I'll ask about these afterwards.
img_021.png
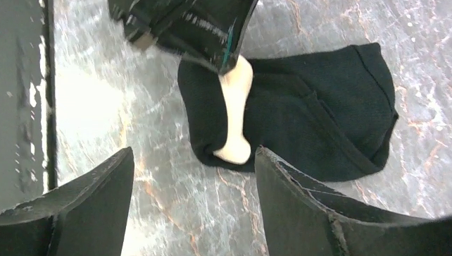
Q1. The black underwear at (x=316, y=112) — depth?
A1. 21 centimeters

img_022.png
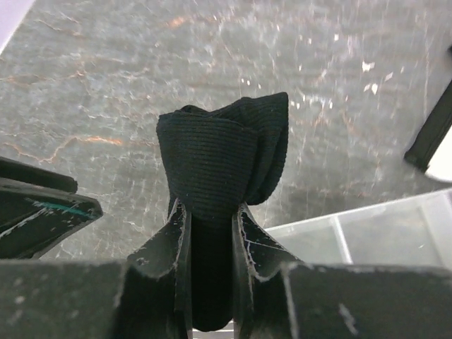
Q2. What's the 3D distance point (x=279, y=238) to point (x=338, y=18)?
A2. 24 centimeters

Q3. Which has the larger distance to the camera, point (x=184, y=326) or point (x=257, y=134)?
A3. point (x=257, y=134)

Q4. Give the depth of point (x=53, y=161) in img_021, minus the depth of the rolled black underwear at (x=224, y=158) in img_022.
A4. 8 centimeters

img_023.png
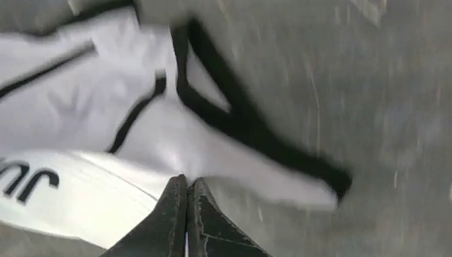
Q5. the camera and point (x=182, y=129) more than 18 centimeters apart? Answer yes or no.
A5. yes

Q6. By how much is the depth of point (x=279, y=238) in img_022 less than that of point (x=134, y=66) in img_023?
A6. 5 centimeters

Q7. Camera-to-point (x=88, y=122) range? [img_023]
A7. 31 centimeters

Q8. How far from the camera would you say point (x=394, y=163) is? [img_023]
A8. 29 centimeters

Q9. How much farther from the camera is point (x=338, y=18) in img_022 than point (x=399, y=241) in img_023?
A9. 4 centimeters

